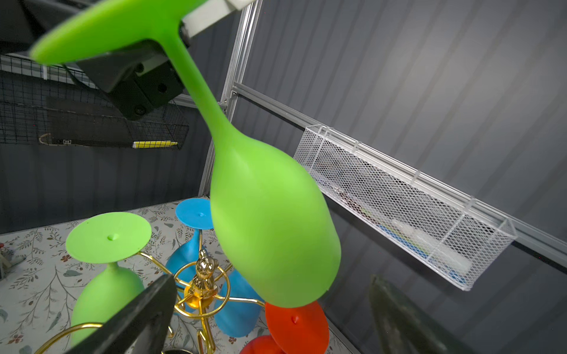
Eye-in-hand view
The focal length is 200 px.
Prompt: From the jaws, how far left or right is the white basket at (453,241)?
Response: Probably 298 mm to the right.

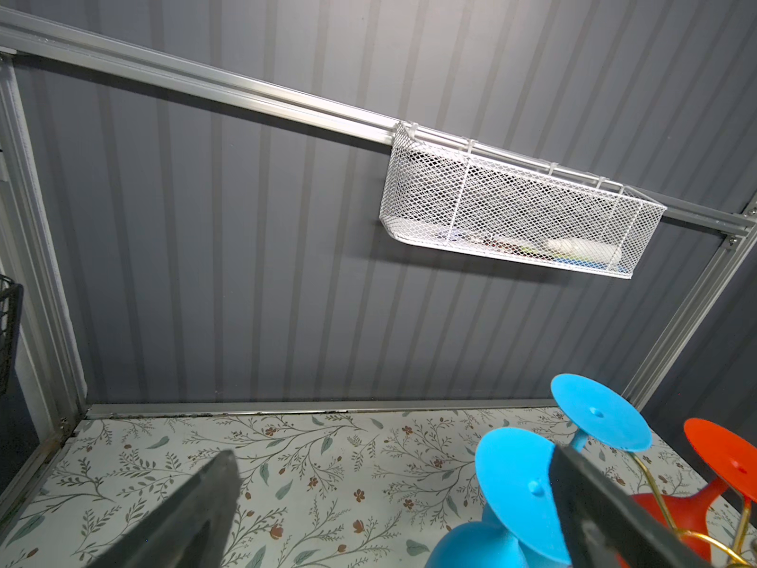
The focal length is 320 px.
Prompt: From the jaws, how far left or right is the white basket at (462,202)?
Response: Probably 83 mm to the right.

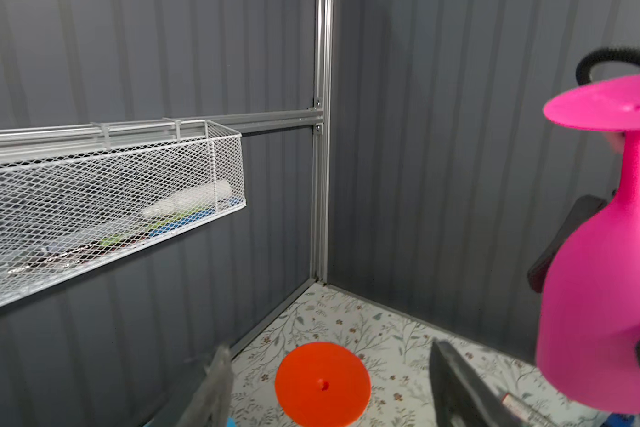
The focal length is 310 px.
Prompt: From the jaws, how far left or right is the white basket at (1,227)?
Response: Probably 290 mm to the left.

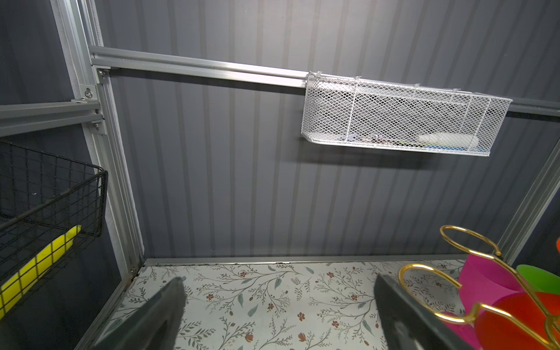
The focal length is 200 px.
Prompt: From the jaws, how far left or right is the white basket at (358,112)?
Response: Probably 146 mm to the right.

